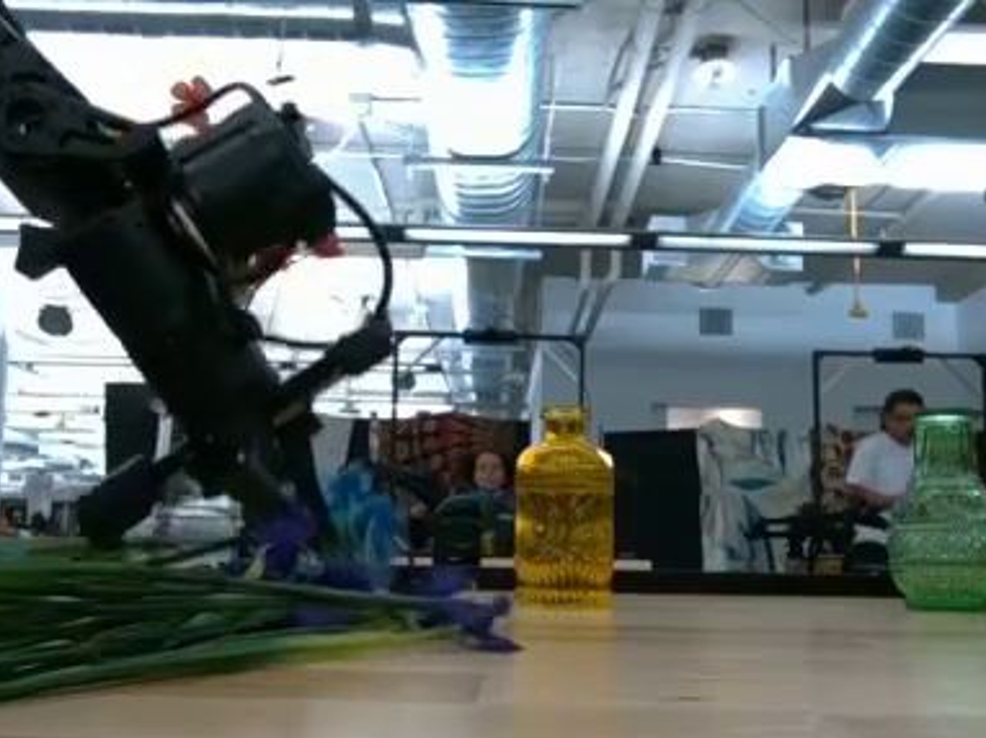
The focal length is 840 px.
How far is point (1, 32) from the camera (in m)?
0.410
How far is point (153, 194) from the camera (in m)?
0.421
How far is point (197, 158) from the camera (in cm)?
42.8
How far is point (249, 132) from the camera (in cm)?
43.3
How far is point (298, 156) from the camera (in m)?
0.430
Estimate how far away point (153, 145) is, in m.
0.409
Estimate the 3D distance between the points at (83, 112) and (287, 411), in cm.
17.1
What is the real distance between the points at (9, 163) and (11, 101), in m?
0.028
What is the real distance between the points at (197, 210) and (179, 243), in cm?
1.9
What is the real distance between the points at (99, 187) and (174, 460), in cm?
14.6
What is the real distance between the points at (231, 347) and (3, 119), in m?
0.142
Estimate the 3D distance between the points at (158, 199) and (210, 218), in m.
0.029
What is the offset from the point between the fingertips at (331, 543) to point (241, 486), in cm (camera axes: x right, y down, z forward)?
-3.8, -3.4, -4.5
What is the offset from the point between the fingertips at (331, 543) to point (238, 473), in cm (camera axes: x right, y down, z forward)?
-3.8, -4.1, -4.9
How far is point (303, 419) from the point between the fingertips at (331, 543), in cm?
7.7
